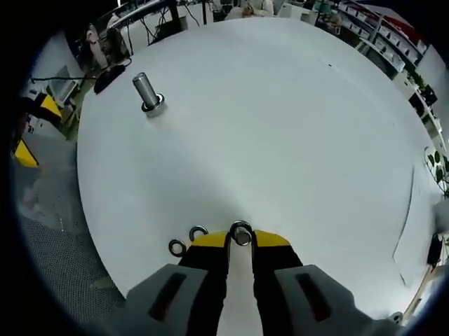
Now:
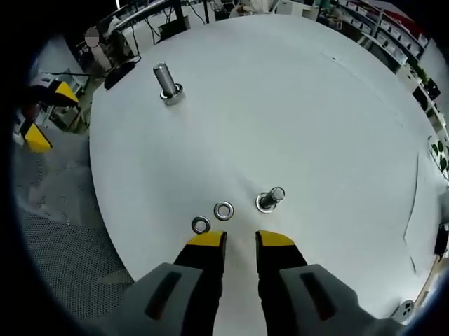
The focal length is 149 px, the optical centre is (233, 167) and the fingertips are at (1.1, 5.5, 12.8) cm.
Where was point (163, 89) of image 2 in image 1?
[144, 101]
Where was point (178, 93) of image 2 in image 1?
[160, 104]
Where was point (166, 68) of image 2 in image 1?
[146, 79]
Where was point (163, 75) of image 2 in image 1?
[143, 87]
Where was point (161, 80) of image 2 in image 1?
[141, 92]
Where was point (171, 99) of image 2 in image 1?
[153, 110]
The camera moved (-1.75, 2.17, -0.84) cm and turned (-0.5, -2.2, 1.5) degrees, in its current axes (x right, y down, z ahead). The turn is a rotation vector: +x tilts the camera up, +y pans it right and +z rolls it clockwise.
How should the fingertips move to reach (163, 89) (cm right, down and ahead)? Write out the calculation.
In image 1: (144, 101)
Lens distortion: too large to triangulate
Depth by eye ≈ 17.7 cm
Right of the camera ≈ -10.2 cm
Down from the camera ≈ -11.2 cm
From the fingertips = (right, down, depth) - fingertips = (-10.2, -11.2, 17.7) - (1.1, 5.5, 12.8) = (-11.3, -16.7, 4.9) cm
Between the fingers? no
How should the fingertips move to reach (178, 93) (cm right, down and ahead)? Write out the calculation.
In image 1: (160, 104)
Lens distortion: too large to triangulate
Depth by eye ≈ 18.6 cm
Right of the camera ≈ -8.0 cm
Down from the camera ≈ -10.7 cm
From the fingertips = (right, down, depth) - fingertips = (-8.0, -10.7, 18.6) - (1.1, 5.5, 12.8) = (-9.1, -16.2, 5.8) cm
Between the fingers? no
